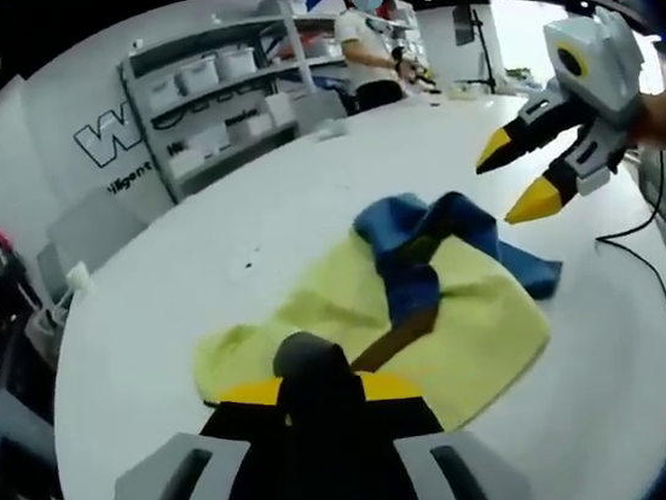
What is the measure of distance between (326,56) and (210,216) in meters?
2.63

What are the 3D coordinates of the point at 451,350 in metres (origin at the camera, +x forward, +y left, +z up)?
(0.172, -0.092, -0.077)

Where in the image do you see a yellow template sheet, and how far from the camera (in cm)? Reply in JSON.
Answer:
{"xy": [334, 296], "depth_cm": 21.8}

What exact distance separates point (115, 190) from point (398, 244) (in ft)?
8.16

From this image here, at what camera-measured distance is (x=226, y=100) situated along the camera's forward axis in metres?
2.16

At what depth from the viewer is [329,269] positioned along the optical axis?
0.791 ft

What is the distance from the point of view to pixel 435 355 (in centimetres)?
17.4

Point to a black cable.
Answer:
(660, 284)

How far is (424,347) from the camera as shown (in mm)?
183

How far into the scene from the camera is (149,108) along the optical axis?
1.27 metres

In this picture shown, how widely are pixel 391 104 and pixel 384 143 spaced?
878 mm

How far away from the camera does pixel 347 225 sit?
35.6 centimetres

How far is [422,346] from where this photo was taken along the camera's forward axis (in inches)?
7.26

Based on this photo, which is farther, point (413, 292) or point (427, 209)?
point (427, 209)

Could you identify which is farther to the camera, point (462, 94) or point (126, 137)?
point (126, 137)

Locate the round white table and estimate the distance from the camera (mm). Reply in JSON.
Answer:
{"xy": [178, 272], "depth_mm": 383}

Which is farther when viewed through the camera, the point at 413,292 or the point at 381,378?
the point at 413,292

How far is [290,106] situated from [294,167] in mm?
1869

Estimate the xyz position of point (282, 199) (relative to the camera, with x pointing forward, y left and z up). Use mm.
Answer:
(492, 99, 99)

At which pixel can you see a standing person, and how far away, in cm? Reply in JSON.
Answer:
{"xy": [370, 42], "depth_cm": 108.4}

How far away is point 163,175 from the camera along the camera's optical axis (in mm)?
1940
